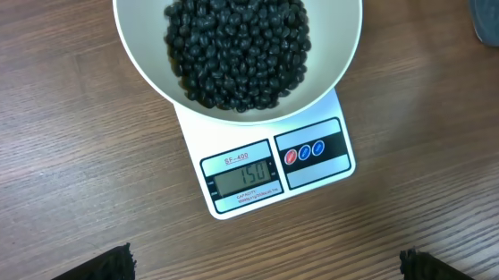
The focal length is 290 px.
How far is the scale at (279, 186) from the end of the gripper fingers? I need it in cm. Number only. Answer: 19.0
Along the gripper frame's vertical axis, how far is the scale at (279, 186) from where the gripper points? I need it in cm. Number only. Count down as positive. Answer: 7.5
